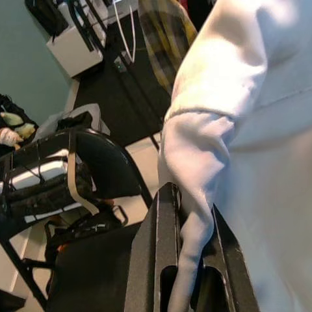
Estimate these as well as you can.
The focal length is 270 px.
Question: what's the real distance the fabric seen at (195, 195) to the surface at (195, 302)
Report lengths in centimeters. Digits only.
Answer: 2.8

Question: Now find how far the surface at (3, 205) is from the surface at (289, 55). Report lengths in centimeters. Digits only.
Answer: 60.8

Question: The fabric seen at (195, 195) is how far from the camera? Report lengths in centimeters. Digits only.
Answer: 7.5

Question: Can you tell me which is farther away, the surface at (3, 205) or the surface at (146, 291)?
Answer: surface at (3, 205)

Question: Please report the distance between the lens and the surface at (289, 55). Report lengths in centimeters. Digits only.
Answer: 10.5

